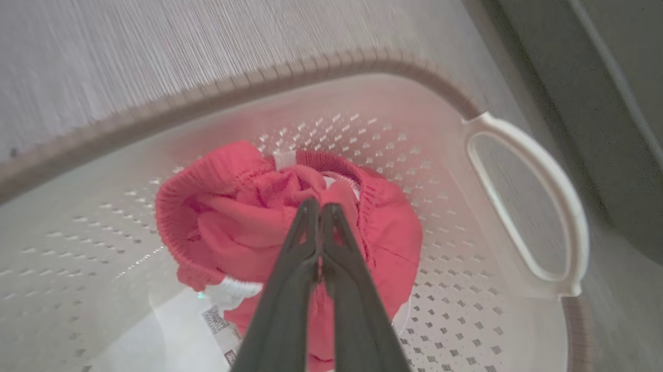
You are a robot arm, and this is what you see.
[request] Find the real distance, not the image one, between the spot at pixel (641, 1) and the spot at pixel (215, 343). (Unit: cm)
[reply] about 48.6 cm
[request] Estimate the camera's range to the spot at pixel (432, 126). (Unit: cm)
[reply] about 17.7 cm
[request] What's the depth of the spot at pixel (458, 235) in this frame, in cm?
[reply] about 20.5 cm
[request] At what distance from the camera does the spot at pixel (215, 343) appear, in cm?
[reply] about 24.0 cm
